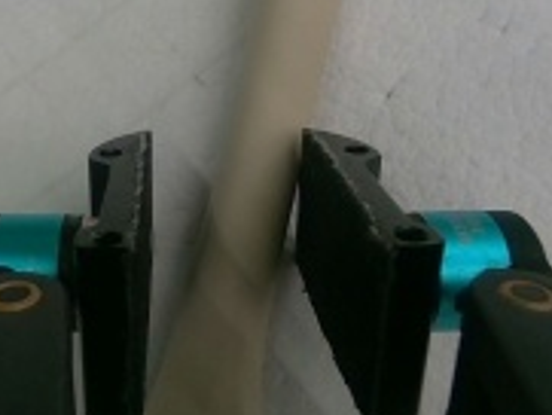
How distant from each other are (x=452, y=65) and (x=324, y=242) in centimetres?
5.0

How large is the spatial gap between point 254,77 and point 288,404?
0.160 ft

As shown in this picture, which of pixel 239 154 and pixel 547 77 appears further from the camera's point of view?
pixel 547 77

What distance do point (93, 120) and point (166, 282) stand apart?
32mm

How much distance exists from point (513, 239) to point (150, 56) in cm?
6.7

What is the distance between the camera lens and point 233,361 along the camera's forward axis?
91 mm

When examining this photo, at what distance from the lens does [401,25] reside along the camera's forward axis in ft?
0.395

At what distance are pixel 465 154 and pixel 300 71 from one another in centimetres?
3.4

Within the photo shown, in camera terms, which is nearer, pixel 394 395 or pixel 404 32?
pixel 394 395

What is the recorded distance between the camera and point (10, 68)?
11.2 cm

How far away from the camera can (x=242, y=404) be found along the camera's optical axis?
91 mm

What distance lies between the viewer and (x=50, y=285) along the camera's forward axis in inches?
2.57

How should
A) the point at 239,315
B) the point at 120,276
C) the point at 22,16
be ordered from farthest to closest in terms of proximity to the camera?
the point at 22,16 > the point at 239,315 > the point at 120,276

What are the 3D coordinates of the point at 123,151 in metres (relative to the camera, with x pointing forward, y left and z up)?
(0.087, 0.021, 0.008)

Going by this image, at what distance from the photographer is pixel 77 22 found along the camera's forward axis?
0.115m

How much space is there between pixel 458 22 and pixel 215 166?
51 mm

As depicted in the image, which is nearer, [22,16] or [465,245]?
[465,245]

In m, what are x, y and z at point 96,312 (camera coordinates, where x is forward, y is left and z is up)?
(0.068, 0.019, -0.011)

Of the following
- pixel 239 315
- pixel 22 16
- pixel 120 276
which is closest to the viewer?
pixel 120 276

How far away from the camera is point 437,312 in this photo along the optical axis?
0.248ft

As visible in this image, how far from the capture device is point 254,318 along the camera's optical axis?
0.093m

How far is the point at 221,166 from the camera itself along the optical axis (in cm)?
10.3

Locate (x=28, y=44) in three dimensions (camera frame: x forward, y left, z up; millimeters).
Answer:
(114, 45, 30)
